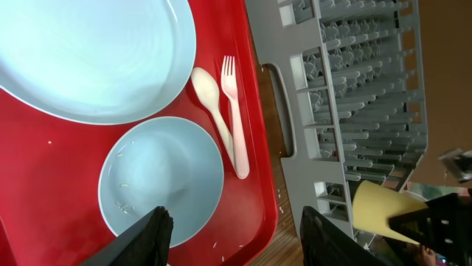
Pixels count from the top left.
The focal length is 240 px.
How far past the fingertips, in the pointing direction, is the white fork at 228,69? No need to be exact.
About 25 cm.
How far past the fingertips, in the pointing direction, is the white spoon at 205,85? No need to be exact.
About 21 cm.
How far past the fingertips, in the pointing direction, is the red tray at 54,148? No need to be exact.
About 10 cm.
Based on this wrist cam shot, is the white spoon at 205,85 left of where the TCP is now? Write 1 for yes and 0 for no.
1
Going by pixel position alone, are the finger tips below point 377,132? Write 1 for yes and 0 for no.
1.
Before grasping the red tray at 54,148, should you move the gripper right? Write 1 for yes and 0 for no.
0
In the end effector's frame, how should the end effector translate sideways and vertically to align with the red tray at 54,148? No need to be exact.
Left by 15 cm, down by 3 cm.
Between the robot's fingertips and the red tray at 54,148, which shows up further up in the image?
The red tray at 54,148.
